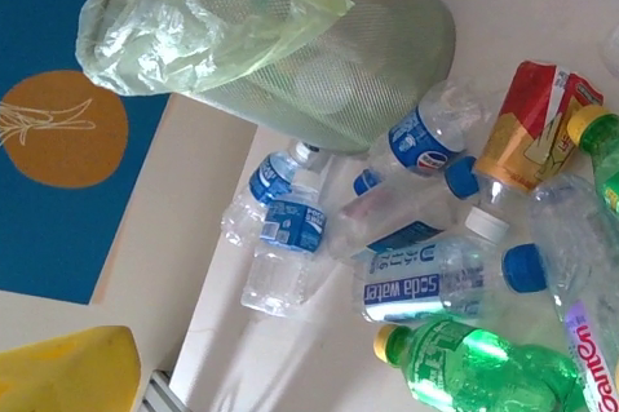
Would a rightward swipe starting at the white cap seen at (x=481, y=222), as seen by the camera, head toward the yellow cap seen at (x=587, y=114)?
yes
Going left to right through the image, is the yellow cap seen at (x=587, y=114) the first of the yellow cap seen at (x=587, y=114) and the white cap seen at (x=481, y=222) you would count?
no
Starting a slow downward pan at the top of the picture, which would a viewer see before the other: the white cap seen at (x=481, y=222) or the yellow cap seen at (x=587, y=114)?
the yellow cap
